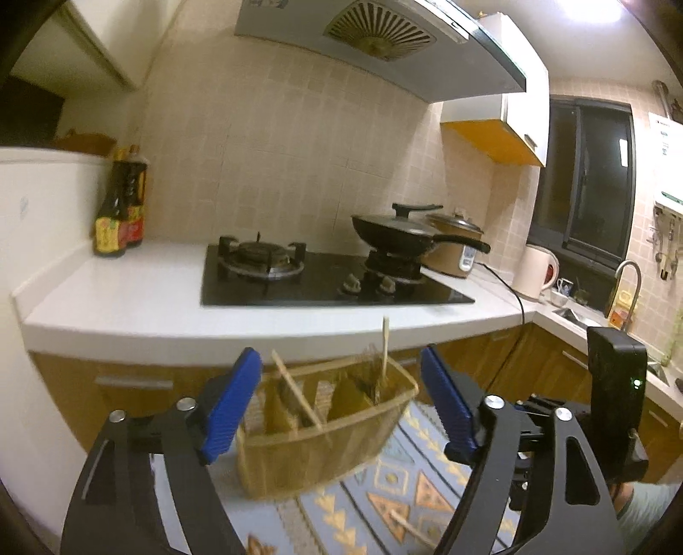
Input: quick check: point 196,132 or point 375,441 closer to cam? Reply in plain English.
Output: Point 375,441.
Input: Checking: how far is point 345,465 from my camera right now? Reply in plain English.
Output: About 252 mm from the camera.
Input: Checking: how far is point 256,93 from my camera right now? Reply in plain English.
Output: Roughly 683 mm.
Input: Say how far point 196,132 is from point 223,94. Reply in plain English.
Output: Approximately 158 mm.
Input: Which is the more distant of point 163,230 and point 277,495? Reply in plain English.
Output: Probably point 163,230.
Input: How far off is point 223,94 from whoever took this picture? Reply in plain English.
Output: It's about 636 mm away.
